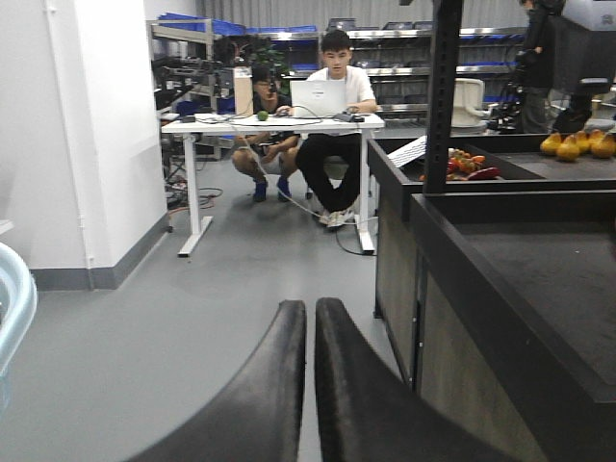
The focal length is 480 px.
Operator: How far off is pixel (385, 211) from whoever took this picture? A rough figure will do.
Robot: about 71 inches
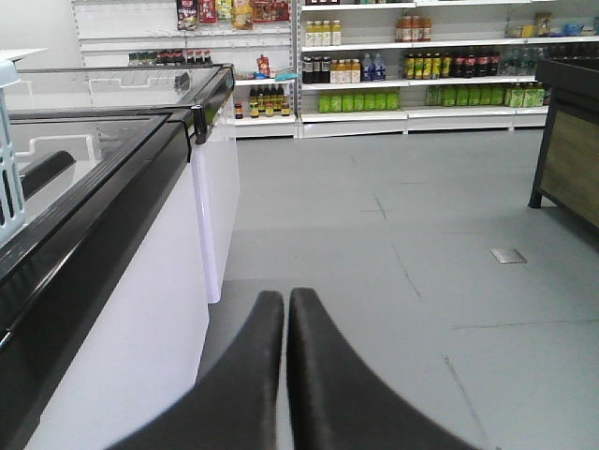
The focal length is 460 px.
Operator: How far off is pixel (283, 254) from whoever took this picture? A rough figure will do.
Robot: about 82 inches
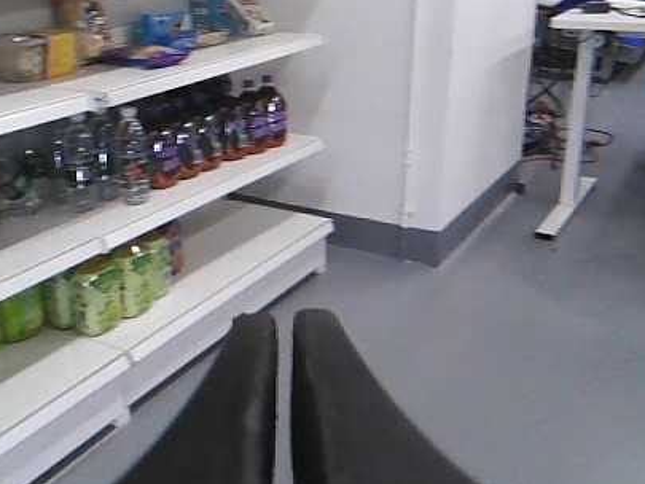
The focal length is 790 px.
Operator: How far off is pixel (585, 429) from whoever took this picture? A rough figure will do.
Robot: about 68 inches
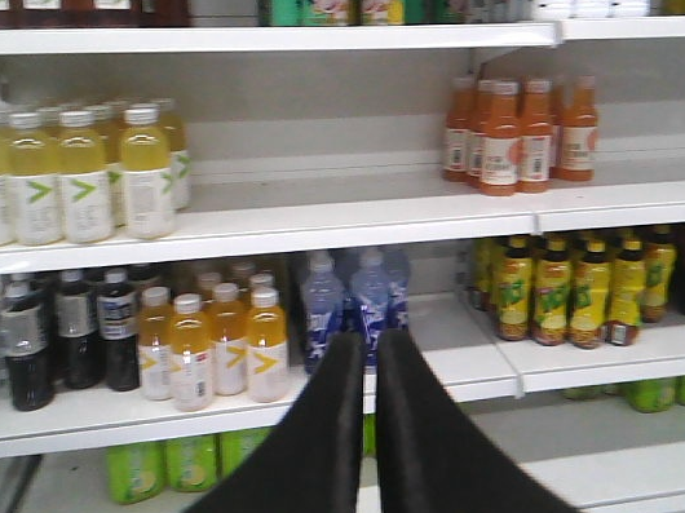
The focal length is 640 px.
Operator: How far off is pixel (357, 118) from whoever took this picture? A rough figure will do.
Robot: about 49 inches
